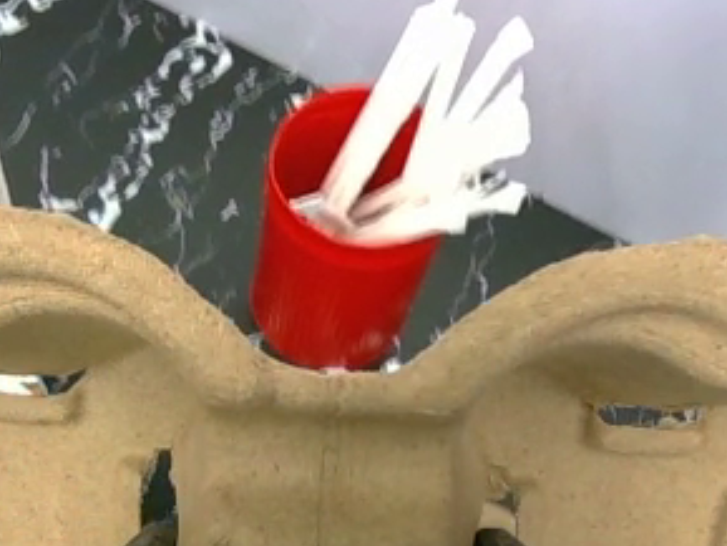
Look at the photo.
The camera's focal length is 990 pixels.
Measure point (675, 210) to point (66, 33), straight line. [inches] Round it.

~18 inches

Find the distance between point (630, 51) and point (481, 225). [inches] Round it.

~7 inches

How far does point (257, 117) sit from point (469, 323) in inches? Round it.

~25 inches

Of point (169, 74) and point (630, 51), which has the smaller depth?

point (630, 51)

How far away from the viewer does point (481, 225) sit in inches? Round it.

~29 inches

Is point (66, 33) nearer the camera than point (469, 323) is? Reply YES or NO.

NO

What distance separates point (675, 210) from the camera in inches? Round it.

~27 inches

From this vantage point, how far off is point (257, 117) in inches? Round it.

~29 inches

